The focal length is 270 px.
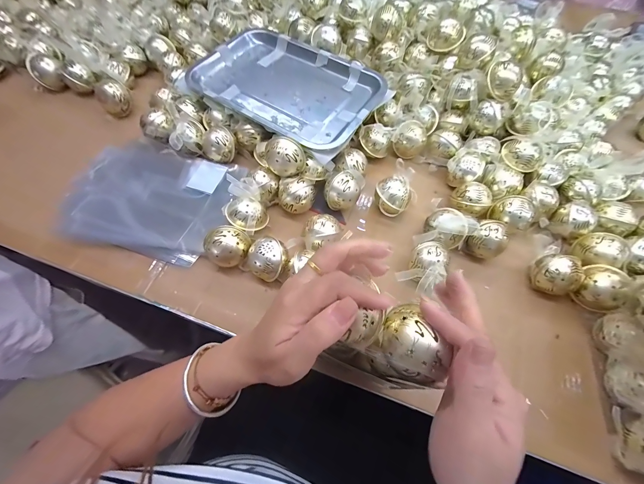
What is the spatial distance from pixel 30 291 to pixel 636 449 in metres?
0.80

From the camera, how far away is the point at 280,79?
0.49 meters

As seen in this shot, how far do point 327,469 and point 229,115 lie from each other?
713 millimetres

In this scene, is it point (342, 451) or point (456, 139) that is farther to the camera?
point (342, 451)

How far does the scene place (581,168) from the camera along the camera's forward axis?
438 millimetres

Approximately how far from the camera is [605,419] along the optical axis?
1.031 feet

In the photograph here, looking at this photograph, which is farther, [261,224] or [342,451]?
[342,451]

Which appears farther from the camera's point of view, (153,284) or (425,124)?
(425,124)

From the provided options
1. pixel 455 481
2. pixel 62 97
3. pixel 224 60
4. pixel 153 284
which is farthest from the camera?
pixel 62 97

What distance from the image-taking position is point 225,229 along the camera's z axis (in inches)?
13.74

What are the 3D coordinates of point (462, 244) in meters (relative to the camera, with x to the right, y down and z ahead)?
(0.205, 0.004, 0.394)

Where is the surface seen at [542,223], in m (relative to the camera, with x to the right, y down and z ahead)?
(0.344, -0.029, 0.421)

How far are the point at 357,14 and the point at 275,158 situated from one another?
1.200ft

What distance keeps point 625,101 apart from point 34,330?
109.1 cm

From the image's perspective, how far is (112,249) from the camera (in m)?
0.39

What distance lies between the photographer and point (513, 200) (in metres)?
0.39

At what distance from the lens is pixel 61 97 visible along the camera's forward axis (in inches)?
21.83

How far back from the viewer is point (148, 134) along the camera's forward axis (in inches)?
17.62

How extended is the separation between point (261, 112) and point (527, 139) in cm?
42.2

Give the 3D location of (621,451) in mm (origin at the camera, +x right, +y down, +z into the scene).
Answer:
(326, 228, 294)

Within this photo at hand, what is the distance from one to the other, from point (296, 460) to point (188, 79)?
76.5cm

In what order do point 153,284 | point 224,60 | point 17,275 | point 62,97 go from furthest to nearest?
point 62,97 > point 224,60 > point 17,275 > point 153,284

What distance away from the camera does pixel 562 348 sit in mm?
353
